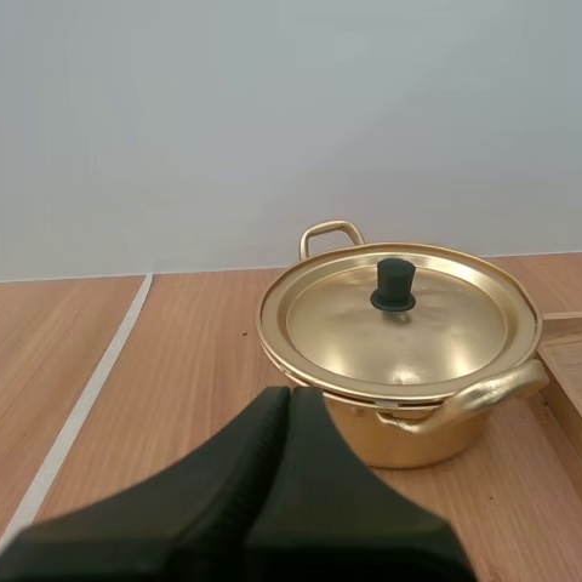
longest dimension the black knob
=> About 3.2 cm, I think.
Does the black knob measure wider than 3 cm across? Return a boolean.
=> False
Depth of the round golden metal pot from the viewer?
=> It's 25.1 cm away.
